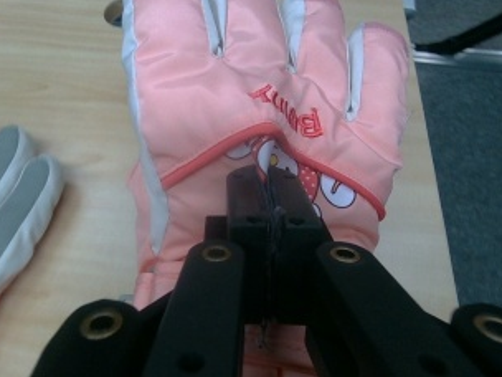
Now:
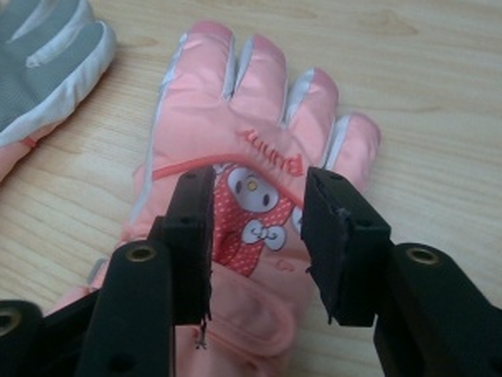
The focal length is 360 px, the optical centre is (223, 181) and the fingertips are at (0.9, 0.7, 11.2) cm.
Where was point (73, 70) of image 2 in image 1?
[26, 215]
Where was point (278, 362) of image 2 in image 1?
out of view
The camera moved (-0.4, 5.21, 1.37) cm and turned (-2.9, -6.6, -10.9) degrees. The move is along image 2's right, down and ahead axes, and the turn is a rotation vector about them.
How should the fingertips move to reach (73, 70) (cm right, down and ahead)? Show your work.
In image 1: (26, 215)
Lens distortion: small
Corrected for the turn = (26, 215) rotated by (2.9, 6.6, 10.9) degrees = (76, 163)
Disparity in y = 163 − 70 = 93 px
Pixels from centre = 163 − 181 = -18 px
Depth = (focal length × move down − pixels from centre × move ahead) / disparity = (360 × 5.21 − (-18) × 1.37) / 93 = (1875.6 − (-24.66)) / 93 = 1900.26 / 93 = 20.4 cm
Right of the camera = (x − centre x) × depth / focal length = (73 − 223) × 20.4 / 360 = -8.5 cm
Down from the camera = (y − centre y) × depth / focal length = (70 − 181) × 20.4 / 360 = -6.3 cm
Offset = (right, down, depth) − fingertips = (-8.5, -6.3, 20.4) − (0.9, 0.7, 11.2) = (-9.4, -7.0, 9.2) cm
Would the fingertips close on that exact spot? no
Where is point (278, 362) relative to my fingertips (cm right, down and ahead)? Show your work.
In image 1: out of view, so can't triangulate
Estimated depth ≈ 13.8 cm
Right of the camera = (x − centre x) × depth / focal length = (278 − 223) × 13.8 / 360 = 2.1 cm
Down from the camera = (y − centre y) × depth / focal length = (362 − 181) × 13.8 / 360 = 6.9 cm
Offset = (right, down, depth) − fingertips = (2.1, 6.9, 13.8) − (0.9, 0.7, 11.2) = (1.2, 6.2, 2.6) cm
Would the fingertips close on that exact spot? no
